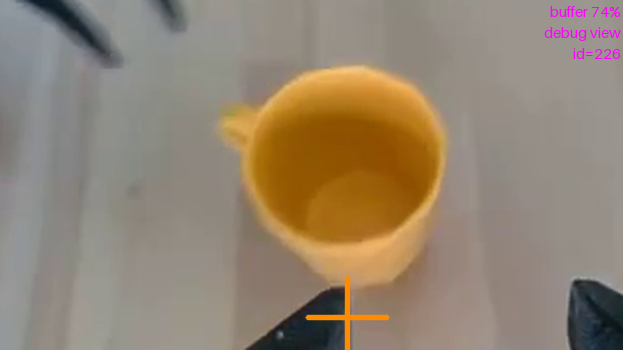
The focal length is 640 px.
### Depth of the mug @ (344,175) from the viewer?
37.7 cm

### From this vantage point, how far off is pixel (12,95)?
44.3 cm

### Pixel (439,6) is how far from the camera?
42.1 cm

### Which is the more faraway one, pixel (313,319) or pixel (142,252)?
Pixel (142,252)

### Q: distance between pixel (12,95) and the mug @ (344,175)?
22.7 cm

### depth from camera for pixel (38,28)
46.3 cm

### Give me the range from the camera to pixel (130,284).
37.2 cm

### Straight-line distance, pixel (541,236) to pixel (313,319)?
28.3 cm

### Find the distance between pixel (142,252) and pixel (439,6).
24.1 cm

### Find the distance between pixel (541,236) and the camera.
34.4 cm

